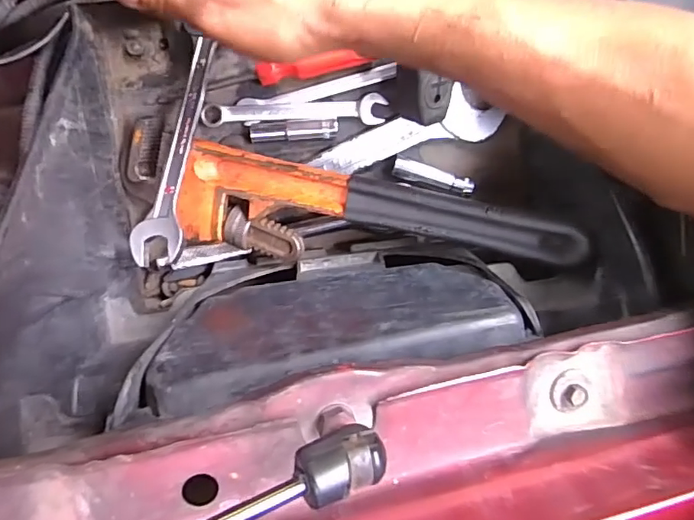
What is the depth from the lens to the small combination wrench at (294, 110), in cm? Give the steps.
Opposite edges: (207, 107), (382, 107)
Real span across the view ≈ 13.0 cm
Span in the image = 382 - 207 = 175 px
Focal length ≈ 510 px
Depth = focal length * real span / span in the image = 510 * 13.0 / 175 = 37.9 cm
